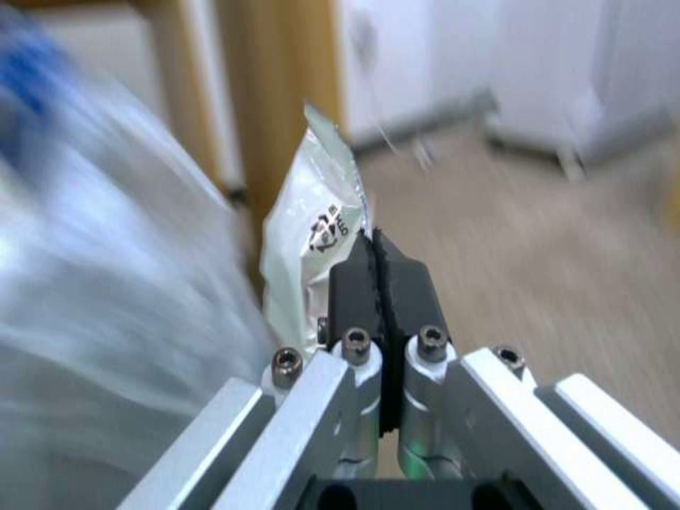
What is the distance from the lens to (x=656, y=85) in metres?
0.818

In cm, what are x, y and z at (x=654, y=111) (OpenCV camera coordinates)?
(76.8, -25.7, 84.3)

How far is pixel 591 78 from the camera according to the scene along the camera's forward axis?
0.841 metres

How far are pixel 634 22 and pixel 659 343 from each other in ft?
1.806

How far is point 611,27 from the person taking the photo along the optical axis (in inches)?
30.88

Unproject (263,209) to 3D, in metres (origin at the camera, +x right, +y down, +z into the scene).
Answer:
(-0.122, -0.049, 0.532)

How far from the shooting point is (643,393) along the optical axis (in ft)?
1.520

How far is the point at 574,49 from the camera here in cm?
86.3

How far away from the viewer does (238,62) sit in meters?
0.453

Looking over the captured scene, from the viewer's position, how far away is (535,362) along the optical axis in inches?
20.88

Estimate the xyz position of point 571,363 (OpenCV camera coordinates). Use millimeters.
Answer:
(350, 128, 519)

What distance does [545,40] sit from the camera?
36.33 inches

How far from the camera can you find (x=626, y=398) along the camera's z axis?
461 mm
